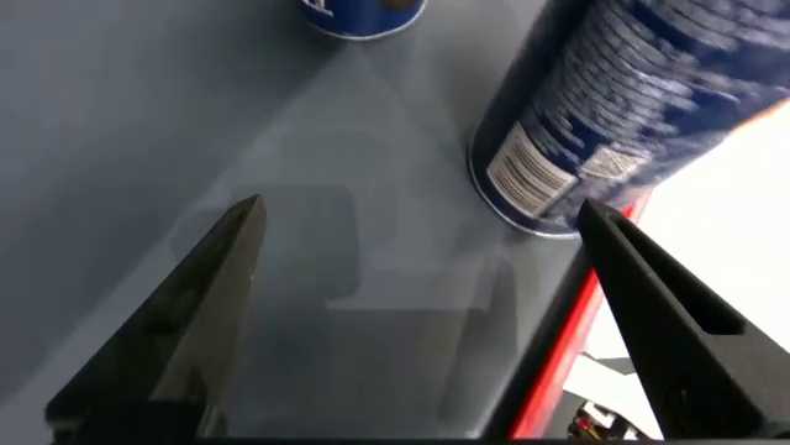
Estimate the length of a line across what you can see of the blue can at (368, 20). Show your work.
Physical span: about 4.9 cm
Edge pixels: (307, 20), (414, 20)
Span in the image = 414 - 307 = 107 px
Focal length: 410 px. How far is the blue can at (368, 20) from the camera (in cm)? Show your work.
Depth = focal length * physical span / span in the image = 410 * 4.9 / 107 = 18.8 cm
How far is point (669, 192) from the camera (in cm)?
17.9
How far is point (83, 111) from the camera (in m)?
0.17
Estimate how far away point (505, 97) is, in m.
0.13
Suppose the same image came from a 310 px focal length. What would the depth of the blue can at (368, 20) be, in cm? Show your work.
Depth = focal length * physical span / span in the image = 310 * 4.9 / 107 = 14.2 cm
